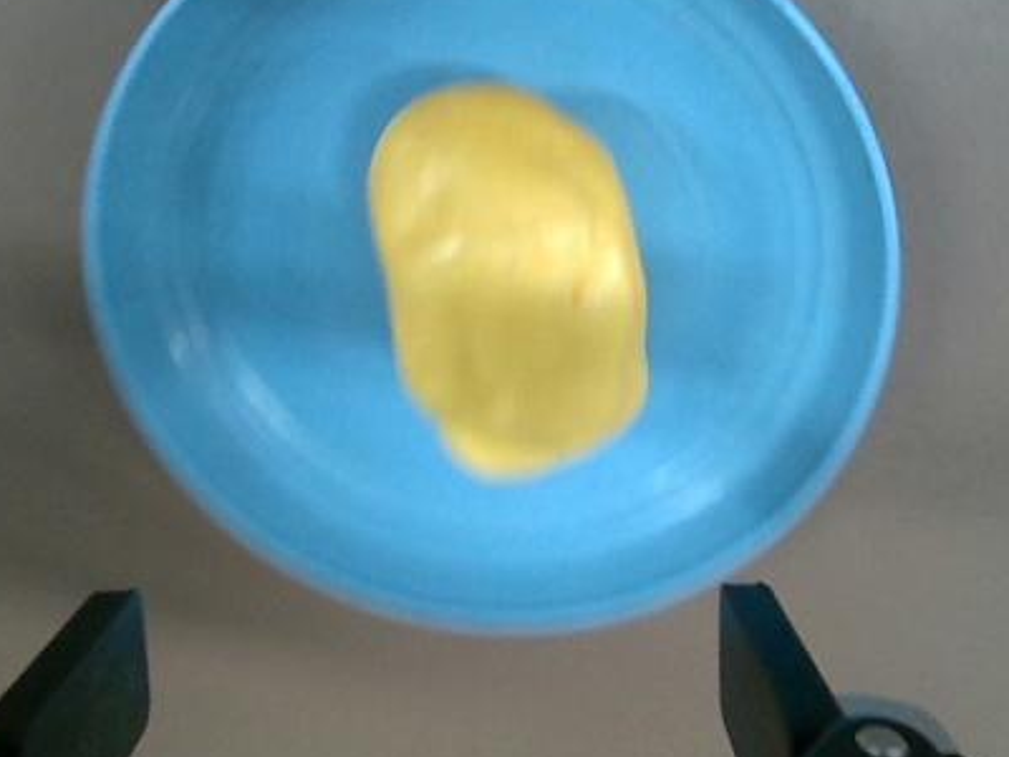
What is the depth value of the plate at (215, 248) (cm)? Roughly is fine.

26

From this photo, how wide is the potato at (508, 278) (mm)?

55

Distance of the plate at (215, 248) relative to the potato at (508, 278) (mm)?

93

